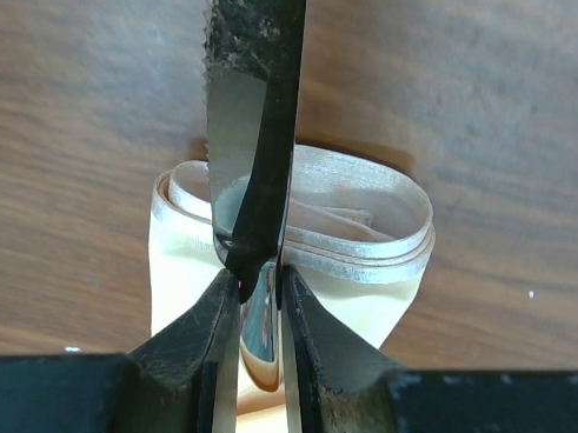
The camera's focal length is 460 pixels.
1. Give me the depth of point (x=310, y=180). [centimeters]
14.7
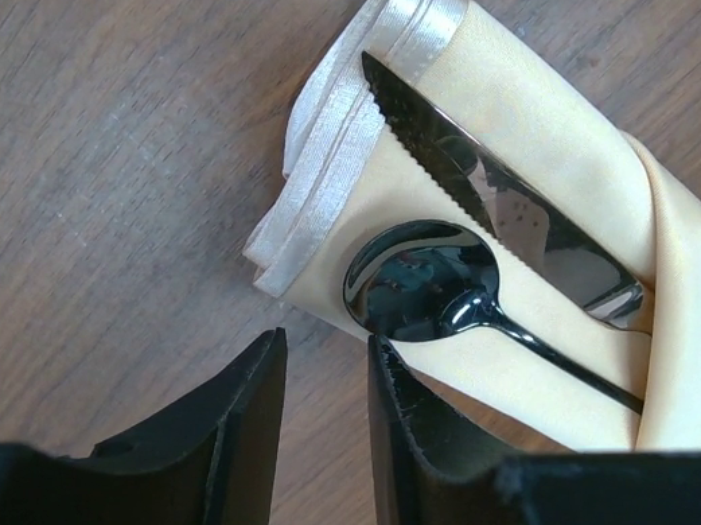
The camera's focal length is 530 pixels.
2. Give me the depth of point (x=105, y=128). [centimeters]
14.0
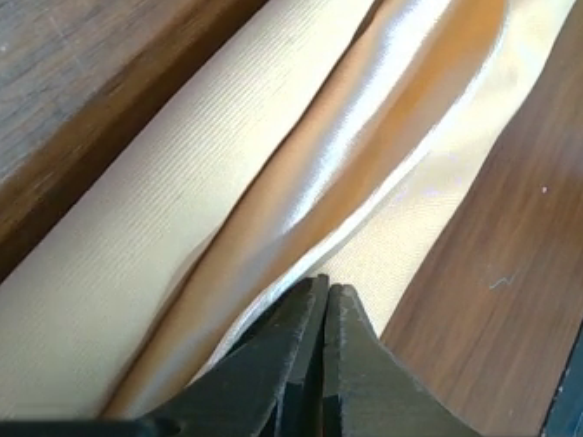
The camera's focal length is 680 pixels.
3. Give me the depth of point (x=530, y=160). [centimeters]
27.8
